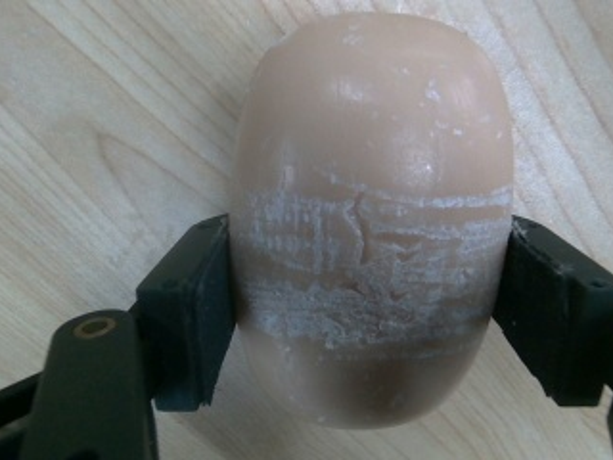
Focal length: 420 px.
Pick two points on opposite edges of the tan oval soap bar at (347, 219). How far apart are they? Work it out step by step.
True span ≈ 5.1 cm
Opposite edges: (230, 215), (507, 225)
Apparent span = √((507 − 230)² + (225 − 215)²) = 277 px
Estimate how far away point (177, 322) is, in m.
0.07
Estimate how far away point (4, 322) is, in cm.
11.0
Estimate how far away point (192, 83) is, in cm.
9.4
